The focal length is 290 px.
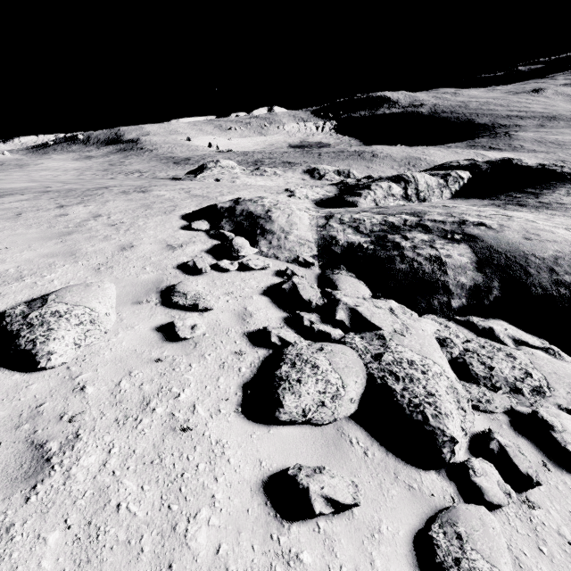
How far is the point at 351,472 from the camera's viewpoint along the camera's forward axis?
3127mm

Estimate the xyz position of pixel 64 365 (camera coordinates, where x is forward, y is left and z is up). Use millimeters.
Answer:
(3715, 2873, -1039)

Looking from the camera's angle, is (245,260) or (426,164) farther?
(426,164)

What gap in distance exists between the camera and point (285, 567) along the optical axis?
233cm

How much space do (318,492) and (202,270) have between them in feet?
16.3

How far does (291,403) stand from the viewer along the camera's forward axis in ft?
11.6

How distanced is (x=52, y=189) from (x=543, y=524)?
2204cm

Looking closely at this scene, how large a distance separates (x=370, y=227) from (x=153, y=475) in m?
8.96

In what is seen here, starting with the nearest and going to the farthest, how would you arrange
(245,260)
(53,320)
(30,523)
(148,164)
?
(30,523), (53,320), (245,260), (148,164)

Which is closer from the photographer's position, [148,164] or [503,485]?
[503,485]

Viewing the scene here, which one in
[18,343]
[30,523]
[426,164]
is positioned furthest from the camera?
[426,164]

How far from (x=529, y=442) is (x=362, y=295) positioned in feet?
12.6

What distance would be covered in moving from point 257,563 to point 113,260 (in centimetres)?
637

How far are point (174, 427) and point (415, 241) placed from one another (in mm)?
7888

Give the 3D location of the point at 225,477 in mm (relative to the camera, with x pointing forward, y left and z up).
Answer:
(2852, 602, -1920)

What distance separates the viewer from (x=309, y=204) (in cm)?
1953

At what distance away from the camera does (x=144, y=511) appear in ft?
8.18

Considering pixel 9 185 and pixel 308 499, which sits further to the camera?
pixel 9 185

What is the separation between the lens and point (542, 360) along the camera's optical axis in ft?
17.9

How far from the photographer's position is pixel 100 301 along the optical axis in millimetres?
4703

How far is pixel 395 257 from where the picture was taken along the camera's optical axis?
25.5 ft

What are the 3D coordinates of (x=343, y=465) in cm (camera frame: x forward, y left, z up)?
(318, -65, -200)

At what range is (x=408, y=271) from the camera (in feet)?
24.3
